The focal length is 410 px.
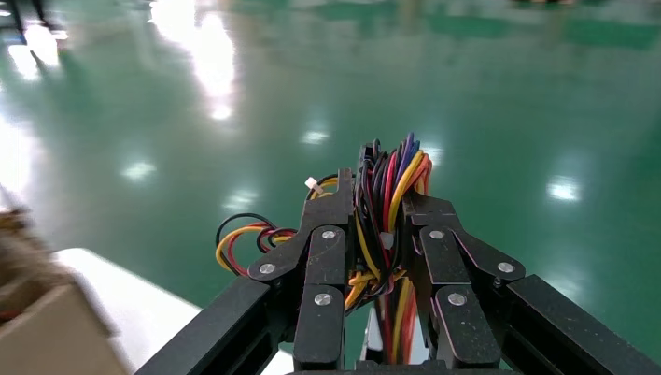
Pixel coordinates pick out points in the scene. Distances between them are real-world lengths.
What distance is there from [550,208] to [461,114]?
1014mm

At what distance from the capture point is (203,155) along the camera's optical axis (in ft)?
8.051

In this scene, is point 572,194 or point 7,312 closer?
point 7,312

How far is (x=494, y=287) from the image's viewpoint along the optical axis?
0.098 meters

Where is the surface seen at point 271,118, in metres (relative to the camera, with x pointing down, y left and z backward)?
(-0.475, 0.403, -2.807)

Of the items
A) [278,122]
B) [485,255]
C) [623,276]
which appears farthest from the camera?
[278,122]

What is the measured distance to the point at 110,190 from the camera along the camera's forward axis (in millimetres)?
2183

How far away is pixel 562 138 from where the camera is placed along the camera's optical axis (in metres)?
2.585

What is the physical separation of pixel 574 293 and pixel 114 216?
2136mm

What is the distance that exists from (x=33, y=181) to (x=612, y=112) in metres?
3.737

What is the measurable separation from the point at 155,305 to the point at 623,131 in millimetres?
3007

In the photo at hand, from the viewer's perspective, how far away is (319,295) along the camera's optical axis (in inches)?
3.60

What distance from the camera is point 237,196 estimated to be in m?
2.163

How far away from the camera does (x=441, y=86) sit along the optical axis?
3.183m

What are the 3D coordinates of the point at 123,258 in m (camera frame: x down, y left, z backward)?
(0.308, 0.897, -1.805)

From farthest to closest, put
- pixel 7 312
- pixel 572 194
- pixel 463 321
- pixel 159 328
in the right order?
pixel 572 194 → pixel 159 328 → pixel 7 312 → pixel 463 321

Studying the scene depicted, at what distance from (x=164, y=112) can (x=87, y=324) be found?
2595 millimetres

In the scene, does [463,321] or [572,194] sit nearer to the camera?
[463,321]

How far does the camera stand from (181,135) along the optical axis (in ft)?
8.611

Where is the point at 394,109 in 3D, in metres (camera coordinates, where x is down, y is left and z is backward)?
(-0.556, -0.461, -2.897)

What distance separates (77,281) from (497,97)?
3.104 metres

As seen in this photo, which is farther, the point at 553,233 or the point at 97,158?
the point at 97,158

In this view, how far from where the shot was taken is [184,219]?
6.621 feet
